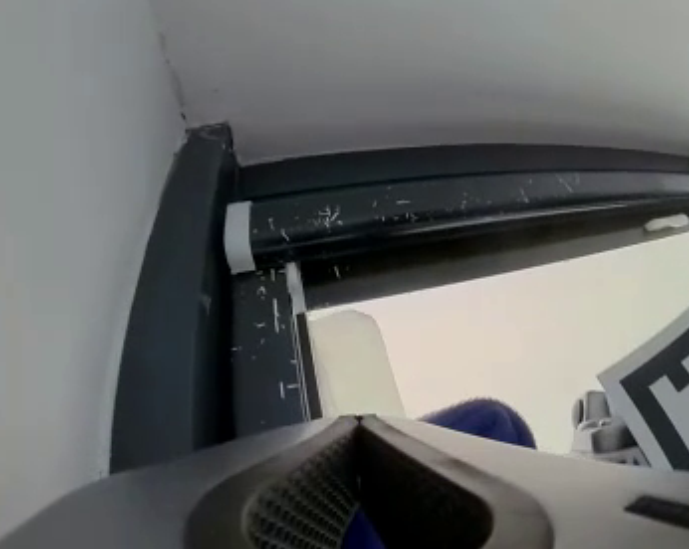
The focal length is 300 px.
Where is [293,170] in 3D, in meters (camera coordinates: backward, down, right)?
(-0.267, -0.097, -0.047)

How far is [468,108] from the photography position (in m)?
0.268

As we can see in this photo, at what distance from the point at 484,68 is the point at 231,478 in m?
0.340

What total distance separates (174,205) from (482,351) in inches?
10.15

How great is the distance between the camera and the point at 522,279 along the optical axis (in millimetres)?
283

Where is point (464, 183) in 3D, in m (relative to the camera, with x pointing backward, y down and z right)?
(-0.197, -0.064, 0.085)

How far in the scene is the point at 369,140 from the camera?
28.2cm

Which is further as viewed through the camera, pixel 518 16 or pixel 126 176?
pixel 518 16

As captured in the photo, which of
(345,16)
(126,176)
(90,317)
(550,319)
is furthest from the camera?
(550,319)

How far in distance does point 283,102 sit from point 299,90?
0.056ft

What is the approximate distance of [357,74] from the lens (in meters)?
0.227

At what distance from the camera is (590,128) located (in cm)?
30.6

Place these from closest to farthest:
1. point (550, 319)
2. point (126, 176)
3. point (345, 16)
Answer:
point (126, 176) < point (345, 16) < point (550, 319)

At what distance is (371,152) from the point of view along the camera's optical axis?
284 mm

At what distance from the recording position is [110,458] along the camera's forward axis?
0.286 feet

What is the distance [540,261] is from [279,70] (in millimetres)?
253

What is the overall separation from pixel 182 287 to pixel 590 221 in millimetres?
303

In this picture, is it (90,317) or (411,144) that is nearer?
(90,317)

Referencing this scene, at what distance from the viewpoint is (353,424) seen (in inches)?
3.95

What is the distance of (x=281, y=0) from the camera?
6.67 inches

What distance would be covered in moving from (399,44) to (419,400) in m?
0.289

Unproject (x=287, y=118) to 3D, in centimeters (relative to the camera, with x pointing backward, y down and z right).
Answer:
(-24.8, -13.9, -5.1)

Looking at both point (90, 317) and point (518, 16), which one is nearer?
point (90, 317)
